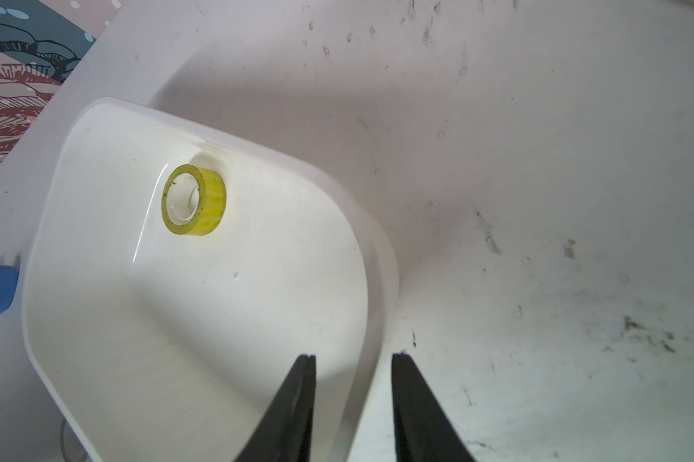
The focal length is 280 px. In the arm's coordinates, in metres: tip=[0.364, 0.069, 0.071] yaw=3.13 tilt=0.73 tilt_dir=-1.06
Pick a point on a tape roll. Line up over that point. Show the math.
Tape roll: at (187, 203)
Where the gripper would land: (352, 368)
Offset right in the image ≈ -0.163 m
Offset up in the image ≈ 0.070 m
Image right, in the arm's axes = (cos(yaw), sin(yaw)) = (cos(3.13), sin(3.13)) = (-1.000, 0.012)
Image up, in the arm's axes = (-sin(yaw), cos(yaw)) = (-0.012, -1.000)
Move = offset right × image right + offset up × image up = -0.163 × (-1.000, 0.012) + 0.070 × (-0.012, -1.000) = (0.162, -0.072) m
Goal = tip + move = (0.364, 0.069) + (0.162, -0.072) = (0.526, -0.003) m
Distance to move = √(0.162² + (-0.072)²) = 0.177 m
Lined up before the move (within 0.02 m)? 0.177 ≥ 0.02, so no
